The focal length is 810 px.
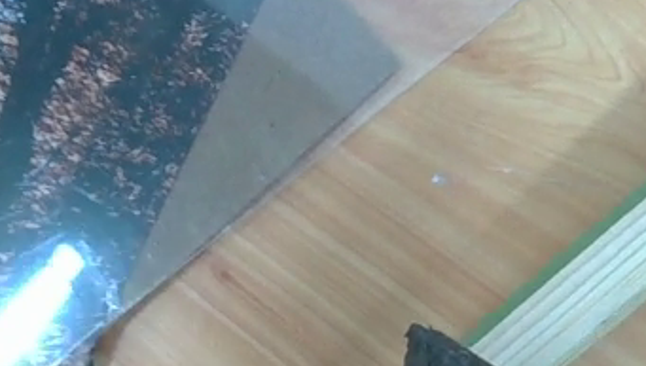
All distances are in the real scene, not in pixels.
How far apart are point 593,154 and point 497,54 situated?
3.9 centimetres

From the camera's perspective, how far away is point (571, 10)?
240 mm

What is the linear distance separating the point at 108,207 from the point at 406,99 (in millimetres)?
90

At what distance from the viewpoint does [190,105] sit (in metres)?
0.23

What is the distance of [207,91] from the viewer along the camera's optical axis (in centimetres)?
23.1

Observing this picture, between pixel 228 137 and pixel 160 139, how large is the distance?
19 mm

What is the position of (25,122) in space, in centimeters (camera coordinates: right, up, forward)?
(-8.6, 1.8, 22.7)

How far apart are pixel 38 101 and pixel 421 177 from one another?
111 millimetres

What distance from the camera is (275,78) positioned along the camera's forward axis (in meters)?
0.23

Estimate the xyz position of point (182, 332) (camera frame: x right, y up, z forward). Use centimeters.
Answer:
(-4.2, -4.4, 23.4)

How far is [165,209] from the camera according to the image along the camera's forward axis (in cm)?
22.9

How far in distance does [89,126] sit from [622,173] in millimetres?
149

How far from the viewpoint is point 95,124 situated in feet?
0.75

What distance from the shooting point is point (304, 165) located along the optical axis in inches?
9.29

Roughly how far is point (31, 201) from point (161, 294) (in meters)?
0.05

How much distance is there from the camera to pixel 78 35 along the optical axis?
22.9 cm

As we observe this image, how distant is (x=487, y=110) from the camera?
0.24 m

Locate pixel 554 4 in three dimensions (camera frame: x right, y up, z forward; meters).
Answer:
(0.062, 0.049, 0.240)
